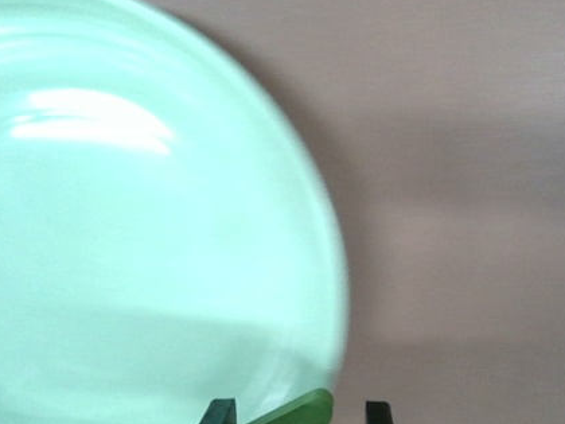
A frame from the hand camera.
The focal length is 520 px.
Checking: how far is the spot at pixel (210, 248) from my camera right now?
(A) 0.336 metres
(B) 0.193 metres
(B)
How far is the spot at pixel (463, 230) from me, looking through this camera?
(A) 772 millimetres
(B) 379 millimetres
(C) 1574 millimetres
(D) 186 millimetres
(D)
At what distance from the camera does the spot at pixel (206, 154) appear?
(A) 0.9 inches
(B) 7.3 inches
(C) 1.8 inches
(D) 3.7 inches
(B)
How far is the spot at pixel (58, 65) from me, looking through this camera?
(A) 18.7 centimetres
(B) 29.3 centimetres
(A)
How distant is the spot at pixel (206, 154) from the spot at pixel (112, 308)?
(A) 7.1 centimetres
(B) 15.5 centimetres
(A)
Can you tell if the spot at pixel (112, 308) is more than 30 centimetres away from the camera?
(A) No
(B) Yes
(A)
